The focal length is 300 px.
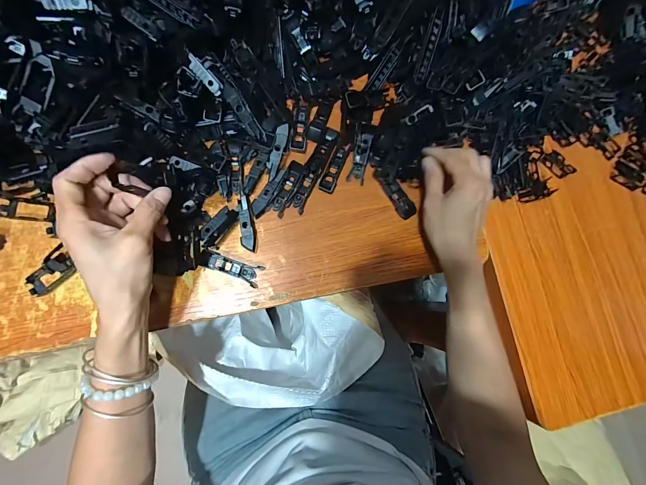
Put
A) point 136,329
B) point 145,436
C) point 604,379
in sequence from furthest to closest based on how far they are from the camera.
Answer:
point 604,379
point 145,436
point 136,329

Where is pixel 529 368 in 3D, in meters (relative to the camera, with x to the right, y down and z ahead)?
(0.241, 0.147, 0.361)

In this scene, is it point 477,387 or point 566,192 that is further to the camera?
point 566,192

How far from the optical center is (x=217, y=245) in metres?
0.337

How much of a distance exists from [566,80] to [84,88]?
57.9 cm

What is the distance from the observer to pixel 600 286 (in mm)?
389

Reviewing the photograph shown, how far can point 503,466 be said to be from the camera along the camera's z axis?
0.284 meters

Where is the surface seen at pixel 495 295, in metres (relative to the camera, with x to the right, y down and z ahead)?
(0.210, 0.065, 0.376)

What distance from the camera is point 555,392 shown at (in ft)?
1.168

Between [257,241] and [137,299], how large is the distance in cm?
13.9

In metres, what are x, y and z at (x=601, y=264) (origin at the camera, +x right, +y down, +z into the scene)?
(0.351, 0.028, 0.393)

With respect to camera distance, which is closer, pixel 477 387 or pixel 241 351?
pixel 477 387

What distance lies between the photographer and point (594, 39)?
0.446 metres

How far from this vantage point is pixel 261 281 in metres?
0.338

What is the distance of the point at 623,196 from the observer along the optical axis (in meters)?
0.413

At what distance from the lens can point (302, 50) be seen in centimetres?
34.8

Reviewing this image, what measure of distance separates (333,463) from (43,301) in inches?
13.43

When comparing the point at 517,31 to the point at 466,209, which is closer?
the point at 466,209

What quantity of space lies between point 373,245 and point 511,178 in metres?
0.189

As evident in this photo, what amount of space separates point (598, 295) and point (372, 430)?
0.331 metres

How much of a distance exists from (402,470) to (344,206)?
30.8cm

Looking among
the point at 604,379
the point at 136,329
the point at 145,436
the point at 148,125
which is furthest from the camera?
the point at 604,379

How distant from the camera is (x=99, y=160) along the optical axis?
235 mm
